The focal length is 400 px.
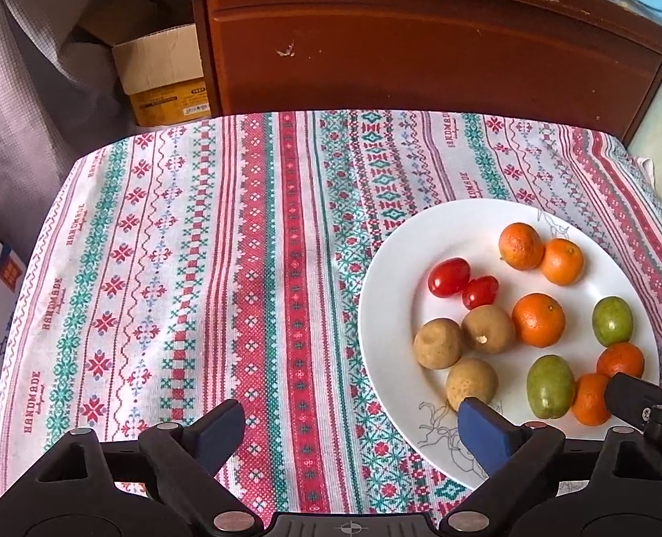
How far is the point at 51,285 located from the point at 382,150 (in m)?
0.27

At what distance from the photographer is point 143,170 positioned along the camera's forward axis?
30.3 centimetres

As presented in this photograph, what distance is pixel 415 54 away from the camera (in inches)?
11.69

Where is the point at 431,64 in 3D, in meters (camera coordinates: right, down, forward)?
(0.083, -0.177, 0.304)

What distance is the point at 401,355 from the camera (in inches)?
8.10

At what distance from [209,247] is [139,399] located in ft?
0.36

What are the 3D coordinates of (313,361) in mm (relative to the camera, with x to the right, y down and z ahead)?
(-10, 50, 214)

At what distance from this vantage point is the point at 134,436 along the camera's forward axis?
0.591ft

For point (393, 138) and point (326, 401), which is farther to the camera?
point (393, 138)

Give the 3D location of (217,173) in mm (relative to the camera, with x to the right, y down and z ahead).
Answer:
(-89, -76, 302)

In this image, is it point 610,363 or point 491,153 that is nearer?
point 610,363

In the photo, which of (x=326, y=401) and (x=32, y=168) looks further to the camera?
(x=32, y=168)

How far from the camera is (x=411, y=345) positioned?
211mm

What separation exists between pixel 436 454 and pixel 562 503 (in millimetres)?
124

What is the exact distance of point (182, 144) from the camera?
1.001 feet

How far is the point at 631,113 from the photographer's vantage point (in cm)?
32.3

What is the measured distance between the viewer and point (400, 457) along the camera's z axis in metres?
0.18

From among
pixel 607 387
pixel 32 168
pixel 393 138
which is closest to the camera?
pixel 607 387

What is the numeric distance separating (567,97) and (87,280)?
1.457 ft

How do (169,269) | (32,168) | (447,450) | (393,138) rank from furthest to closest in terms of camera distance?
(32,168)
(393,138)
(169,269)
(447,450)

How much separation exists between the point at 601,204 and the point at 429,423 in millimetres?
264

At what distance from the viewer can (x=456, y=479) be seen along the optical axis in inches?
6.36

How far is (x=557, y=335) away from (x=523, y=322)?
2.3 centimetres
